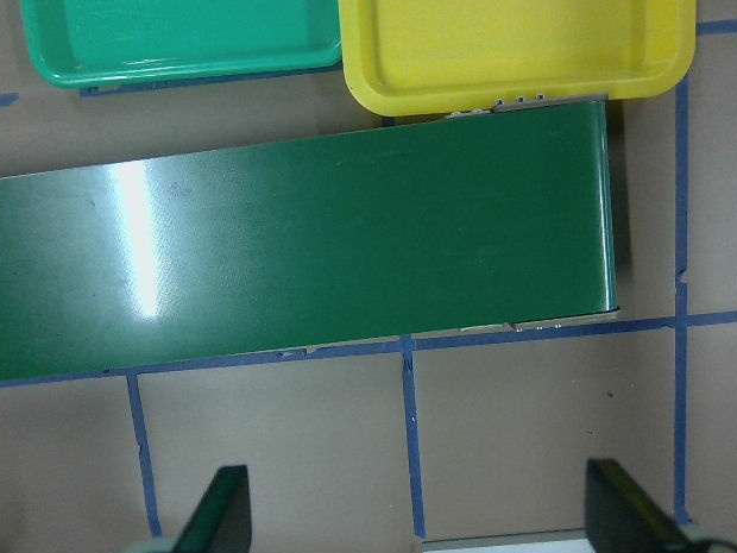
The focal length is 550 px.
What's the range from the camera to the spot at pixel 492,140? In inches, please.
Answer:
15.3 in
Tell me how far into the scene the spot at pixel 654,171 sits, measured from the camera. In inches, please.
Answer:
18.0 in
I'm trying to figure out if the spot at pixel 433,67 or the spot at pixel 719,529 is closer to the camera. Which?
Answer:
the spot at pixel 433,67
What's the length of the vector from the spot at pixel 433,67 to the spot at pixel 112,360? In inches, please.
Answer:
13.3 in
what's the real distance the spot at pixel 654,171 to the spot at pixel 492,140
In inches, please.
Answer:
6.5 in
what is distance between the spot at pixel 464,356 and the spot at pixel 719,529
In inches, please.
Answer:
11.8 in
Farther one, the spot at pixel 464,356 or the spot at pixel 112,360?
Answer:
the spot at pixel 464,356
What's the camera depth reading for the spot at pixel 649,136? In inches, please.
Answer:
17.8 in
